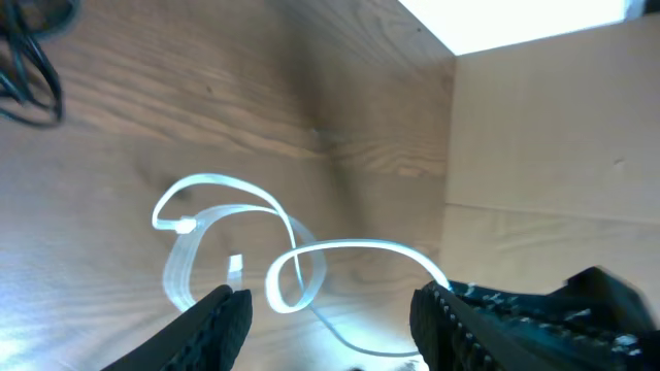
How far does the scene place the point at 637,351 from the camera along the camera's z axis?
0.410ft

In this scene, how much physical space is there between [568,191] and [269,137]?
2.229 feet

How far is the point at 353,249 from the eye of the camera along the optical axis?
1.994ft

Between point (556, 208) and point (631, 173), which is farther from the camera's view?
point (556, 208)

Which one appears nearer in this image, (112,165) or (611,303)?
(611,303)

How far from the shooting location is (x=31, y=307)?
0.271 meters

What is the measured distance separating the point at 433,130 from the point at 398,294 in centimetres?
40.4

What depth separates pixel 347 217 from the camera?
23.15 inches

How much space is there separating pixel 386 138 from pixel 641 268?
568 mm

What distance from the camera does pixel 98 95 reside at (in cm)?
29.7

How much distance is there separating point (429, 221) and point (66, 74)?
764mm

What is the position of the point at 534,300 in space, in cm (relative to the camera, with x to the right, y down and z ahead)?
(8.3, 4.7, 13.6)

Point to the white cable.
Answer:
[355, 245]

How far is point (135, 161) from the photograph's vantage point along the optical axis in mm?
324

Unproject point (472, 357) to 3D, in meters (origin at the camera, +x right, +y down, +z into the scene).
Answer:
(0.028, 0.034, 0.066)

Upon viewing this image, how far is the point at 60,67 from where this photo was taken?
0.275 meters

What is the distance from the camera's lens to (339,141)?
1.835 feet

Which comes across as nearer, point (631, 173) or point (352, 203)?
point (352, 203)
